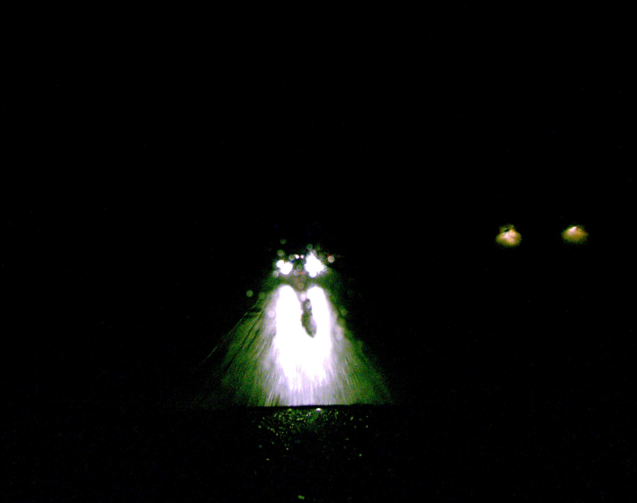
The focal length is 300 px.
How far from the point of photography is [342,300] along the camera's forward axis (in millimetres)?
10445

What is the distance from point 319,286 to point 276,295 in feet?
11.2

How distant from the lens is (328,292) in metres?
12.5

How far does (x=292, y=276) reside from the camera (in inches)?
619

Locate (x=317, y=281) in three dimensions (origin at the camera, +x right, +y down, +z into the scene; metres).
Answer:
(-0.12, 1.71, 16.98)

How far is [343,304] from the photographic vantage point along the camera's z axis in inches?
378

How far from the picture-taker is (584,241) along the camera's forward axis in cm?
7238

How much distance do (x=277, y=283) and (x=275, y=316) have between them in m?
8.46

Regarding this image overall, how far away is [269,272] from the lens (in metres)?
24.8

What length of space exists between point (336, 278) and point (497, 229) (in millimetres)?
66793

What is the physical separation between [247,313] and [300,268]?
853cm

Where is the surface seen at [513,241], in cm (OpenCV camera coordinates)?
(4453, -234, 7183)

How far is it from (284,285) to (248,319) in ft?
25.4

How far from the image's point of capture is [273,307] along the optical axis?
9281mm

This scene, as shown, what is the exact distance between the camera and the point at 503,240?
235 ft

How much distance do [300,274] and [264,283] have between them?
231 cm

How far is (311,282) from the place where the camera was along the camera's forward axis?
55.5 feet

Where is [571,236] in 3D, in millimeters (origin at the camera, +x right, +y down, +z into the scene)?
(57470, -3320, 72274)
